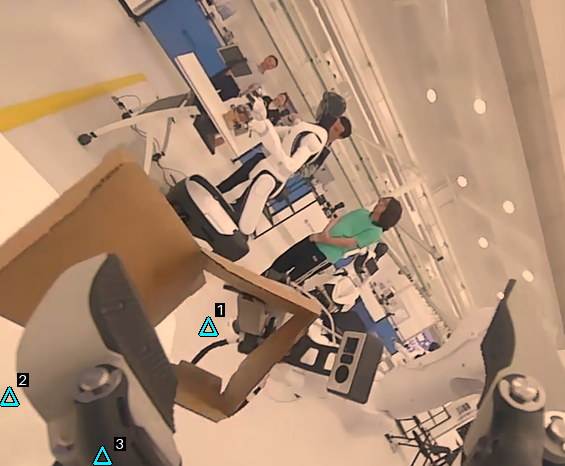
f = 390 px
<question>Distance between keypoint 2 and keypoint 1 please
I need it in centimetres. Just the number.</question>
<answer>206</answer>
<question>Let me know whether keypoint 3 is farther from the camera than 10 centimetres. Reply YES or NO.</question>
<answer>NO</answer>
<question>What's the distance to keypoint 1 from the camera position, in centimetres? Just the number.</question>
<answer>239</answer>
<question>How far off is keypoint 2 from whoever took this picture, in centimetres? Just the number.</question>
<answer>39</answer>
